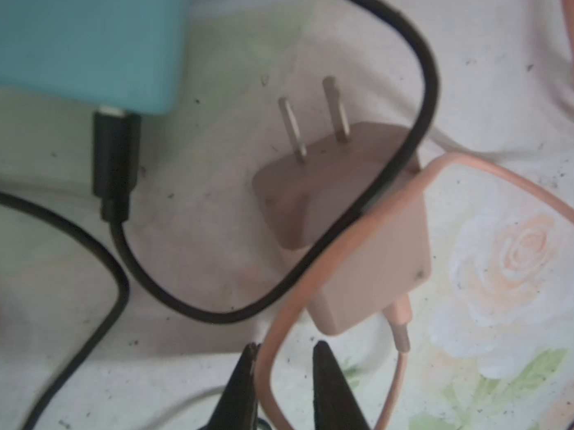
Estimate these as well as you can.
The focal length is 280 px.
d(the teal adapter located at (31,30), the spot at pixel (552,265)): 214 mm
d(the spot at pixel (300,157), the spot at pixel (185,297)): 55 mm
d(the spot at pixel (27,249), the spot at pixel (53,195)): 15 mm
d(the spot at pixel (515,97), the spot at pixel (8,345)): 185 mm
